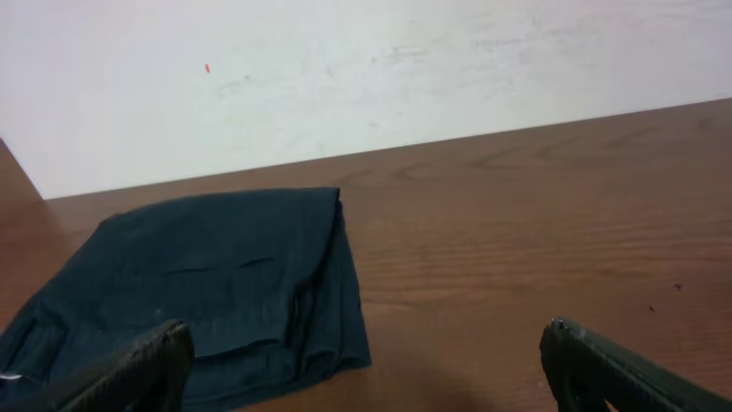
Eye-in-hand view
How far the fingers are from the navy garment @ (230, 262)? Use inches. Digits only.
9.9
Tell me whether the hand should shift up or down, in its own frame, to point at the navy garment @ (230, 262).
down
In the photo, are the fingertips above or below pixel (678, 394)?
above
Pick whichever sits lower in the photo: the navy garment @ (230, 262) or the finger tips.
the finger tips
